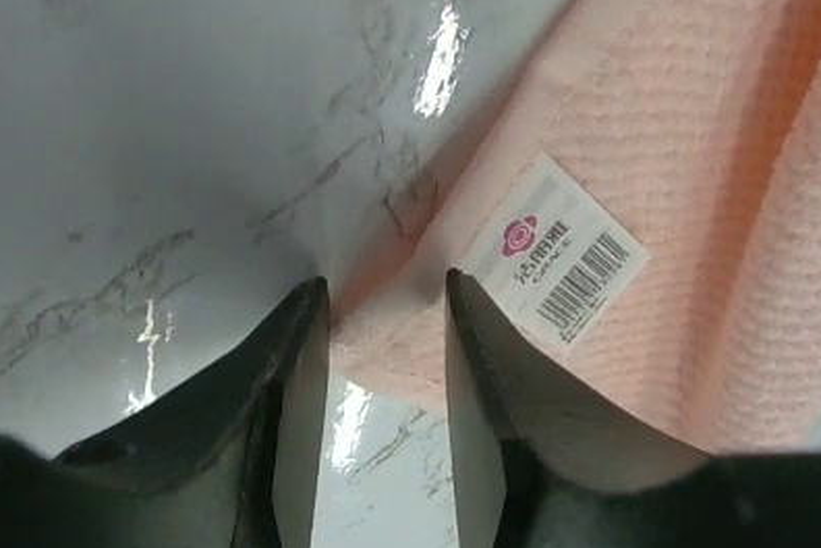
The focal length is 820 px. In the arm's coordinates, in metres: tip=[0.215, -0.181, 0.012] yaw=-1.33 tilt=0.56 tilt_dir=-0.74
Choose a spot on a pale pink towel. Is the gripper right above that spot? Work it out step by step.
Pale pink towel: pixel (788, 84)
Going straight down, the gripper lands at: (363, 277)
Gap right in the image ≈ 0.094 m
Gap up in the image ≈ 0.024 m
Image right, in the arm's axes = (cos(yaw), sin(yaw)) = (cos(-1.33), sin(-1.33)) = (0.238, -0.971)
Image up, in the arm's axes = (-sin(yaw), cos(yaw)) = (0.971, 0.238)
Move = gap right × image right + gap up × image up = 0.094 × (0.238, -0.971) + 0.024 × (0.971, 0.238) = (0.046, -0.086) m
Target = tip + move = (0.215, -0.181) + (0.046, -0.086) = (0.261, -0.267) m
Length of the move = √(0.046² + (-0.086)²) = 0.098 m
Lined up (within 0.02 m)? 0.098 ≥ 0.02, so no
